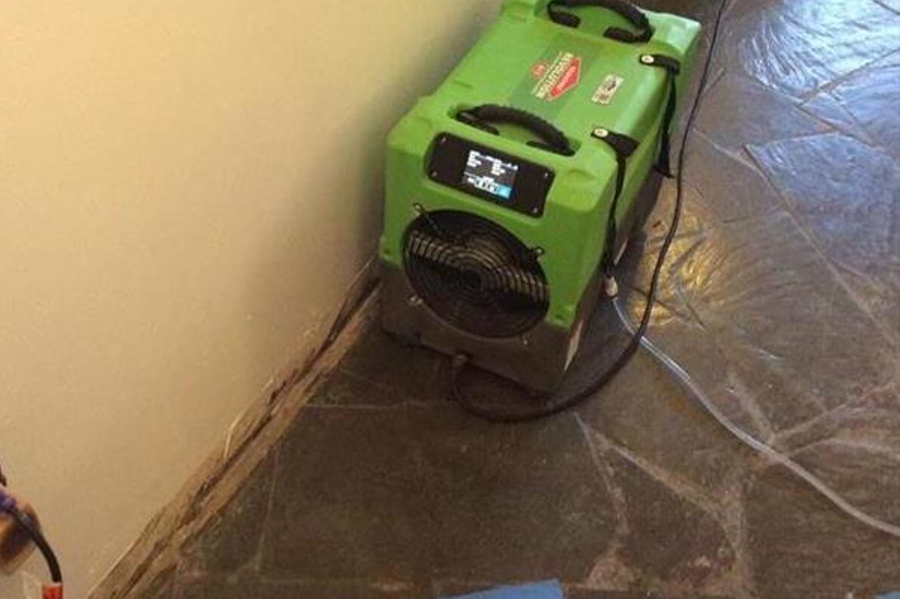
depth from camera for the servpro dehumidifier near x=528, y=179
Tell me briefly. 228 cm.
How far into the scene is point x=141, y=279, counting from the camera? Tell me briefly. Maybe 209 cm.
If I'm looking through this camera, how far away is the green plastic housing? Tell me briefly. About 242 cm from the camera.
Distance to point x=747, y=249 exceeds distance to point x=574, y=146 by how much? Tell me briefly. The gap is 51 cm.
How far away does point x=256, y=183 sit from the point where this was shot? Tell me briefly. 224 cm, roughly.
